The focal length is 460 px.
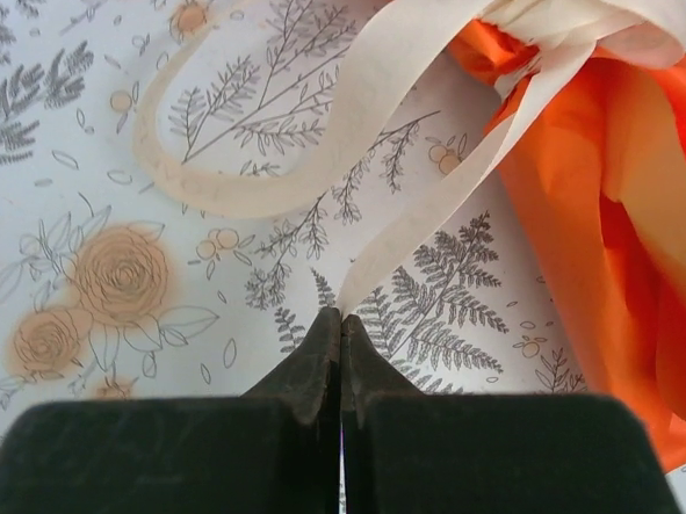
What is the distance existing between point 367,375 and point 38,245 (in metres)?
0.174

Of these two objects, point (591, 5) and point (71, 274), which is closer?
point (591, 5)

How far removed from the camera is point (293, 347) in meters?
0.198

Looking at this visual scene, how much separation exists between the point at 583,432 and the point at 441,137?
0.192 meters

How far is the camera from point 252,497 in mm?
30

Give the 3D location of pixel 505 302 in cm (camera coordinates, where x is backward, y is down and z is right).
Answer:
(-20.6, 2.1, 7.4)

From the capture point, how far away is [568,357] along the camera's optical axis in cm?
20.6

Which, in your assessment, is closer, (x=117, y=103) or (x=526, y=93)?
(x=526, y=93)

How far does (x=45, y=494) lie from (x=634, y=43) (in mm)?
186

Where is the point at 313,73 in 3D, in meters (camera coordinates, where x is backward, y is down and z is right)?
(-0.207, -0.083, -0.013)

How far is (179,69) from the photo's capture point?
0.666ft

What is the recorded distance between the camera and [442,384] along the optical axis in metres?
0.202

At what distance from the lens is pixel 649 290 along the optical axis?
139mm

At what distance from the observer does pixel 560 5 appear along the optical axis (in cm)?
14.6

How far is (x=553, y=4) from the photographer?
0.146 meters

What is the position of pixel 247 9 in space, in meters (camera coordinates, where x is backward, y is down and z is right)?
(-0.207, -0.113, -0.044)

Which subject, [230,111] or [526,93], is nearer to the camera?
[526,93]

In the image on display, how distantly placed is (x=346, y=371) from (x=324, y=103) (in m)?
0.147

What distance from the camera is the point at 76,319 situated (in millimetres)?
192

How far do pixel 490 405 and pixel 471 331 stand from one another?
7.03 inches

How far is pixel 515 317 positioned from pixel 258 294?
0.381 feet
